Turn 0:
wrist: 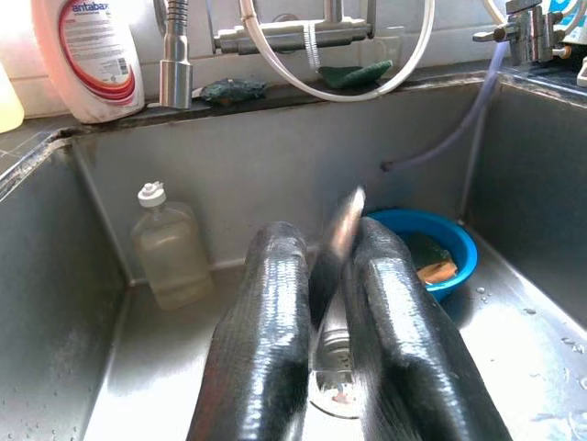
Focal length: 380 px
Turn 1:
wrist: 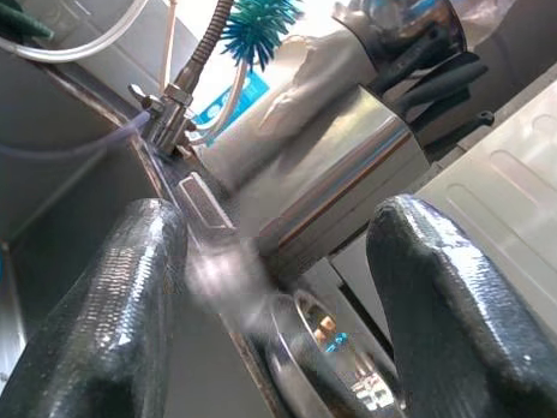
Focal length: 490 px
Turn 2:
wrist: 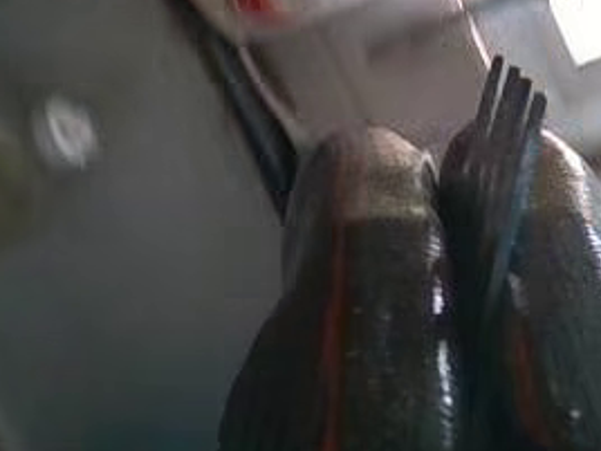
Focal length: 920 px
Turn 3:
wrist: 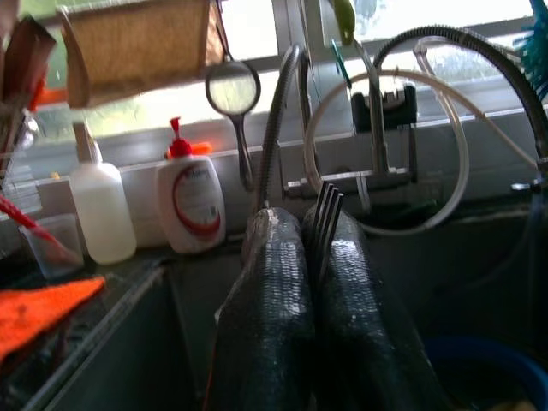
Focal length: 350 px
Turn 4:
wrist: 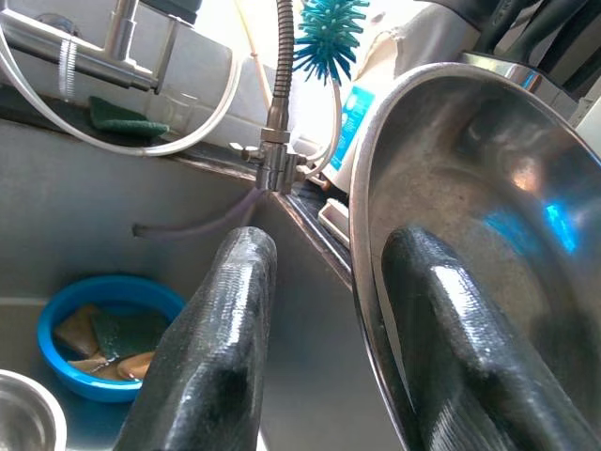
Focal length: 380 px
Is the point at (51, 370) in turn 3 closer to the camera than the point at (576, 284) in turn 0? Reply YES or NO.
YES
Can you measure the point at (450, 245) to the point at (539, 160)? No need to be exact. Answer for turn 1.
around 74 centimetres
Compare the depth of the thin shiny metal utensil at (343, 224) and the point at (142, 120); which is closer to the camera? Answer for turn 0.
the thin shiny metal utensil at (343, 224)
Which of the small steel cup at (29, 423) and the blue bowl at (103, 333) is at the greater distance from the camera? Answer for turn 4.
the blue bowl
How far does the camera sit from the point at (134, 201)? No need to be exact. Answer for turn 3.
around 52 centimetres
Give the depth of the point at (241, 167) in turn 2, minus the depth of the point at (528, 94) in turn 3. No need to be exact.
17 centimetres
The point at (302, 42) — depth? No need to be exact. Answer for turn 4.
around 31 centimetres
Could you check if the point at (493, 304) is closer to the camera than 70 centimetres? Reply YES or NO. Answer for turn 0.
YES
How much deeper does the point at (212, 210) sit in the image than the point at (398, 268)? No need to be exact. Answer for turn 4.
around 39 centimetres
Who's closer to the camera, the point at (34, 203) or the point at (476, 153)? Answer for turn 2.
the point at (476, 153)
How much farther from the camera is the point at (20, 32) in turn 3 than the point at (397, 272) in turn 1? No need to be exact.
34 centimetres
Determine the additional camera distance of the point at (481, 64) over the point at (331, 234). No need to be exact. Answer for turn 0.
around 39 centimetres
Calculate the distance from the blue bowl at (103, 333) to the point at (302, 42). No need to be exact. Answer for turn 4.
around 37 centimetres
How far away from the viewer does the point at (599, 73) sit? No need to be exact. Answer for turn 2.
around 52 centimetres
